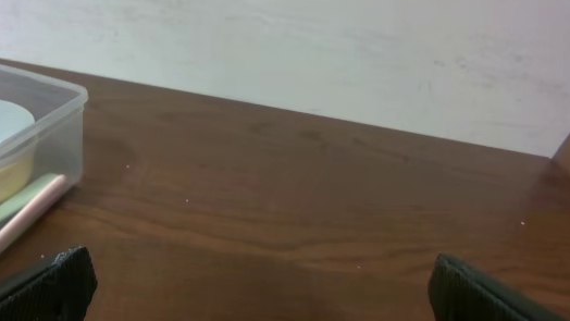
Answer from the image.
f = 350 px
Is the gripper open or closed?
Open
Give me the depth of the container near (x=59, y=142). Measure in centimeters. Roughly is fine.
30
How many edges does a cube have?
Twelve
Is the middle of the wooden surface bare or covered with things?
Bare
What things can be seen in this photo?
Brown wooden surface, white wall, clear plastic container with pale items in it, pale flat item beside it, black gripper fingers
